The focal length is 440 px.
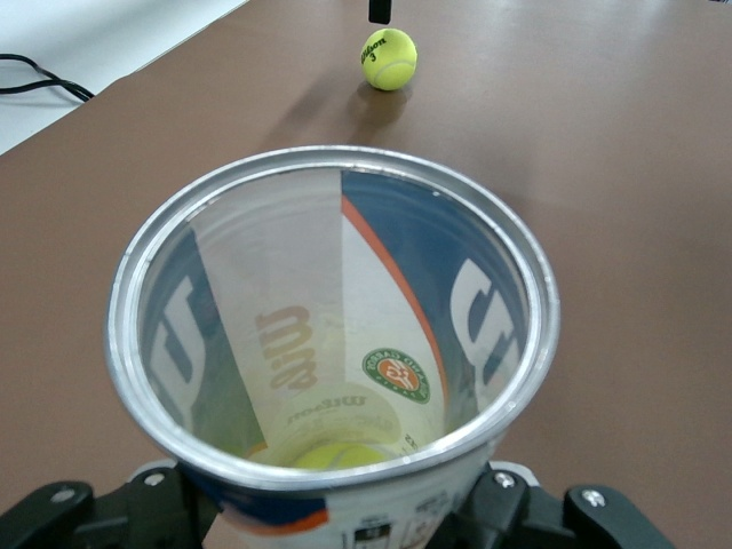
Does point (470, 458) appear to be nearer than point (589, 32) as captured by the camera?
Yes

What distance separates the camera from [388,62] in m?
0.501

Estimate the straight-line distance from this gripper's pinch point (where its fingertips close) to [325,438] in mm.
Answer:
61

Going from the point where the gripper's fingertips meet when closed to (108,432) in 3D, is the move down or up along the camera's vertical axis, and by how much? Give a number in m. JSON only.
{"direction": "down", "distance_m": 0.028}

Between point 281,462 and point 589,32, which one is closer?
point 281,462

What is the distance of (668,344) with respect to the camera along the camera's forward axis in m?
0.320

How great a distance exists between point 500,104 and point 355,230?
0.457 meters

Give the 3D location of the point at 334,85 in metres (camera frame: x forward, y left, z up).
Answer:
(0.542, 0.043, 0.238)

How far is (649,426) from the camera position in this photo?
279 millimetres

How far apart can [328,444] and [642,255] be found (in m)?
0.317

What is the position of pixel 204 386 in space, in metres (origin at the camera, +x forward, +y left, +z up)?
(0.144, 0.054, -0.035)

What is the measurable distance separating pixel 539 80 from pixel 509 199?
26.4cm

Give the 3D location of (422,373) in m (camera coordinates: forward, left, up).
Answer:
(0.178, -0.021, -0.038)

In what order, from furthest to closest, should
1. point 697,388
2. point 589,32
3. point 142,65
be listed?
point 589,32
point 142,65
point 697,388

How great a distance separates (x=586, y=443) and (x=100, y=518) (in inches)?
10.27

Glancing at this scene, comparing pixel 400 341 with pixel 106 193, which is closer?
pixel 400 341

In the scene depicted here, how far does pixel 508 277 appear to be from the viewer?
0.396 ft

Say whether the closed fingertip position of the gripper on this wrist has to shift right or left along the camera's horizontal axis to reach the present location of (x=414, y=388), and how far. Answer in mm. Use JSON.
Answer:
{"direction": "right", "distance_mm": 29}

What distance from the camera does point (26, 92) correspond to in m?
0.499

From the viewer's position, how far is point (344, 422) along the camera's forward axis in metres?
0.217

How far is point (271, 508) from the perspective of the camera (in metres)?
0.083

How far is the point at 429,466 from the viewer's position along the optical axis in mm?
78

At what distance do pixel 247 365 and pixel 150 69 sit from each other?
1.731ft

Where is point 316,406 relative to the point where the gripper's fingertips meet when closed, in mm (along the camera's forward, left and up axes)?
(41, 14, 3)

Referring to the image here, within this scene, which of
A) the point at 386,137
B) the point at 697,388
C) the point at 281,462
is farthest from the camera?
the point at 386,137

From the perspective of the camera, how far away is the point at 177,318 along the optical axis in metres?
0.128

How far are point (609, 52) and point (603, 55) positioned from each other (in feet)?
0.055
